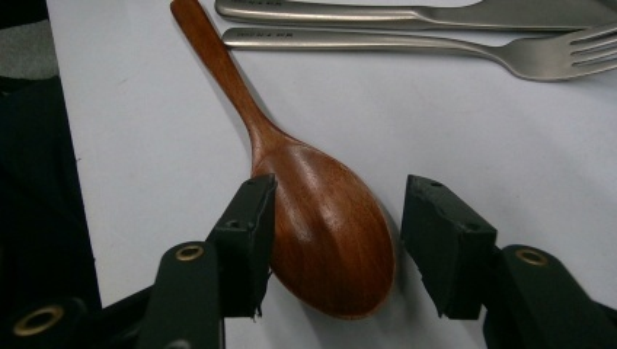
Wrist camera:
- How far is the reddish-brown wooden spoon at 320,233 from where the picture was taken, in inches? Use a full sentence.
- Measured from the camera, the reddish-brown wooden spoon at 320,233 is 3.6 inches away.
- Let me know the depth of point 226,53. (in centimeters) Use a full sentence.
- From where the picture was taken, point 226,53 is about 15.6 centimeters away.
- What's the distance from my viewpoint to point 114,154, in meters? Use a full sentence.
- The z-distance from the camera to point 114,154 is 0.143 meters.
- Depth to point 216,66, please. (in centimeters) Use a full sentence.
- In this image, the depth of point 216,66 is roughly 15.2 centimeters.
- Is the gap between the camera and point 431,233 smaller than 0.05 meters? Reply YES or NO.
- NO
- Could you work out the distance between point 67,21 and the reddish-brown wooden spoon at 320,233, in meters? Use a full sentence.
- Between point 67,21 and the reddish-brown wooden spoon at 320,233, the distance is 0.212 meters.
